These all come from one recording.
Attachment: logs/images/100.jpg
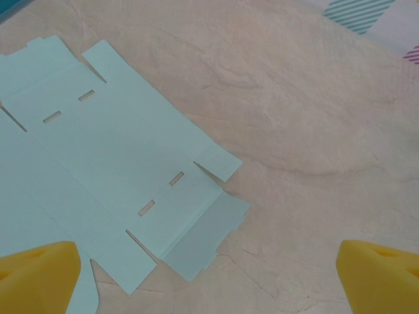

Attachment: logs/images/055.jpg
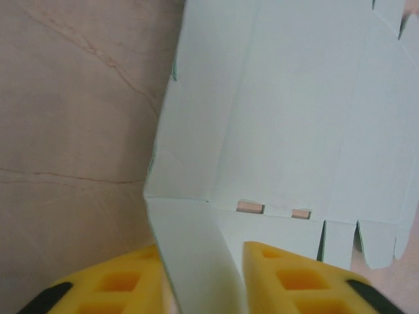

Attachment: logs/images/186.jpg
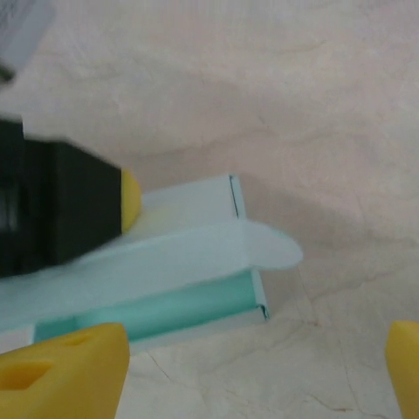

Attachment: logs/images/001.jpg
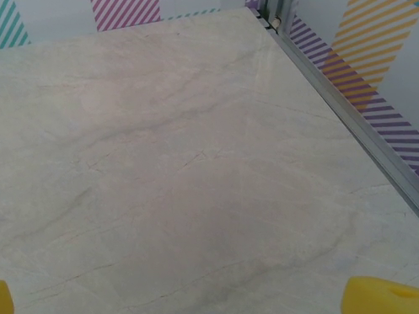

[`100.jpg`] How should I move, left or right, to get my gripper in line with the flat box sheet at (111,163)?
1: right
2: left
2
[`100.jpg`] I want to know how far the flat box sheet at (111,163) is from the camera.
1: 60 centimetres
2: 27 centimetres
2
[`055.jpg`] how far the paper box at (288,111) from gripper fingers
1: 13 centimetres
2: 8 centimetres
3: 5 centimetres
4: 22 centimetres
2
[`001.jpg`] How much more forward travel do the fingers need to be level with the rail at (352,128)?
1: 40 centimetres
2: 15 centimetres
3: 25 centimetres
3
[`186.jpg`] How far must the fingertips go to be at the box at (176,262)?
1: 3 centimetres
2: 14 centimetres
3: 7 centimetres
3
